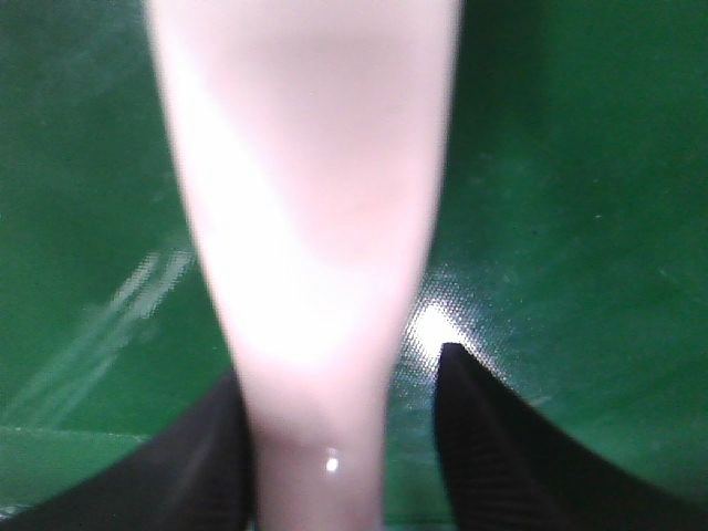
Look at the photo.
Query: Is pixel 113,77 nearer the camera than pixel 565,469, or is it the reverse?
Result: pixel 565,469
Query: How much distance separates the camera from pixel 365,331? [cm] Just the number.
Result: 9.7
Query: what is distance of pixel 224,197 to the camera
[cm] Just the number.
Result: 10.1
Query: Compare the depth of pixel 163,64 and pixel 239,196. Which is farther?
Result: pixel 163,64
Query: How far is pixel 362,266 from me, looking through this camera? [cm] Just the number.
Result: 9.4
